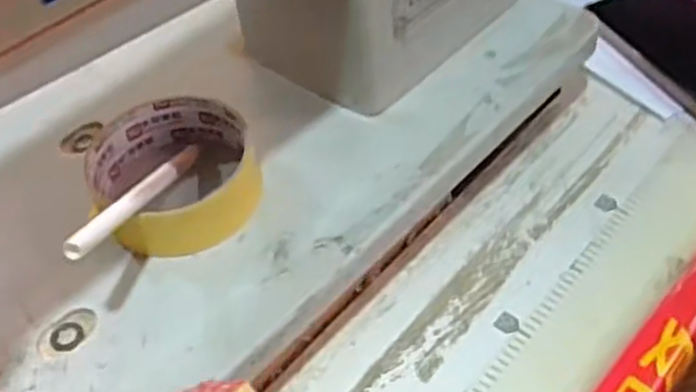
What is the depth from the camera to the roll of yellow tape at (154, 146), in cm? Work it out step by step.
Edges: (84, 175), (261, 175)
Real size parallel to the image plane ≈ 8.7 cm
Size in pixels = 261 - 84 = 177 px
Focal length ≈ 740 px
Distance = focal length · real size / size in pixels = 740 · 8.7 / 177 = 36.4 cm
